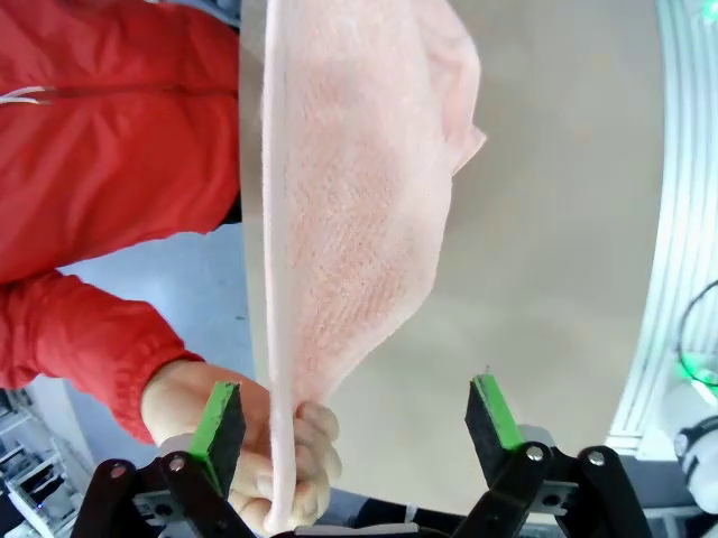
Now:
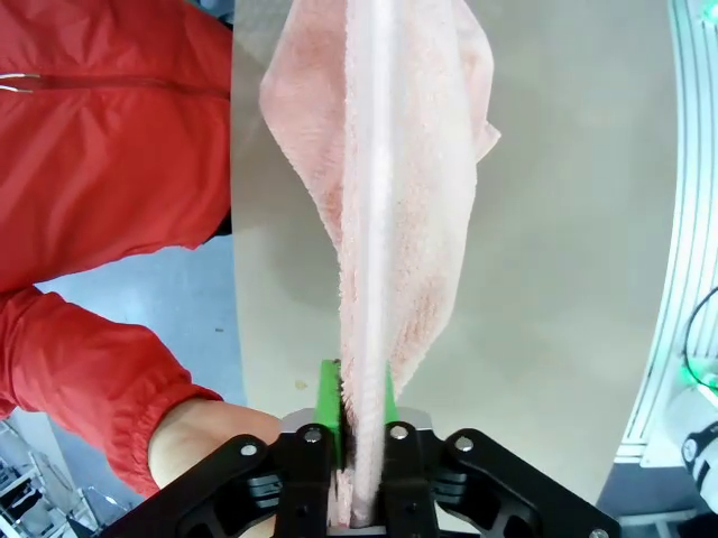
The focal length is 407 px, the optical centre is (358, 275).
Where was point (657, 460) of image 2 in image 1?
[653, 453]
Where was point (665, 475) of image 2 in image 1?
[672, 470]
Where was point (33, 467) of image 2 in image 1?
[55, 453]
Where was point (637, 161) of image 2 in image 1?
[621, 161]
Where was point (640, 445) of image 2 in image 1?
[635, 438]
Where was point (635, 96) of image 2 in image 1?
[619, 98]
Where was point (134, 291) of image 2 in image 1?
[156, 281]
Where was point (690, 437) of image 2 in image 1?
[682, 432]
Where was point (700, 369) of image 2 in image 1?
[695, 365]
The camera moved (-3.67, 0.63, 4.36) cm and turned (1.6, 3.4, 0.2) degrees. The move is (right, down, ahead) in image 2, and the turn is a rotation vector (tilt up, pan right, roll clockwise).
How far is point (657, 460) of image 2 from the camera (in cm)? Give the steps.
Match in image 1: (653, 453)
Lens distortion: too large to triangulate
Estimated depth ≈ 59.1 cm
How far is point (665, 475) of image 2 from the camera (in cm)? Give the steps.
Match in image 1: (672, 470)
Lens distortion: too large to triangulate
Estimated depth ≈ 139.7 cm
